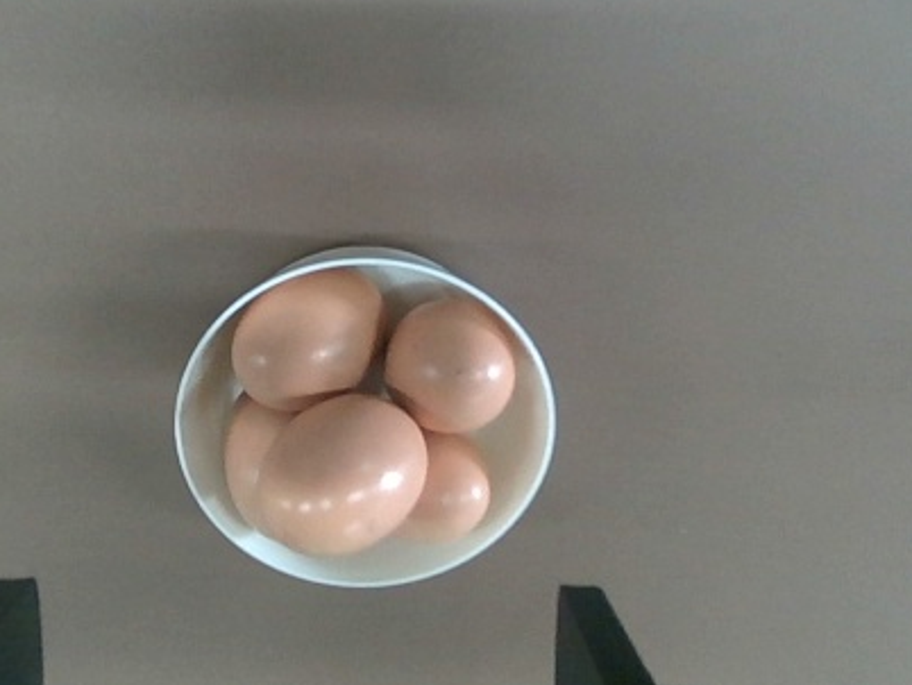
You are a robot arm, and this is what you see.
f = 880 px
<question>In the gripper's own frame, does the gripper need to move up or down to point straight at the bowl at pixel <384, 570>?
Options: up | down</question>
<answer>down</answer>
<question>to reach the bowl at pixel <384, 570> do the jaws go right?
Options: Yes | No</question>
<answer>Yes</answer>
